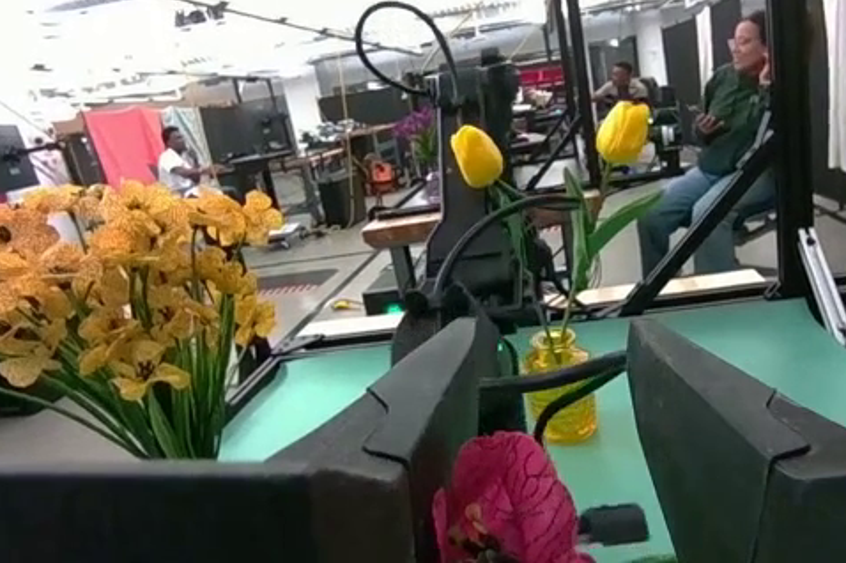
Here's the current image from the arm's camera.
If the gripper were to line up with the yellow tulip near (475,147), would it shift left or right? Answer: left
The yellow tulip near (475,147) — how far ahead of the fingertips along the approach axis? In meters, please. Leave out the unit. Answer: 0.319
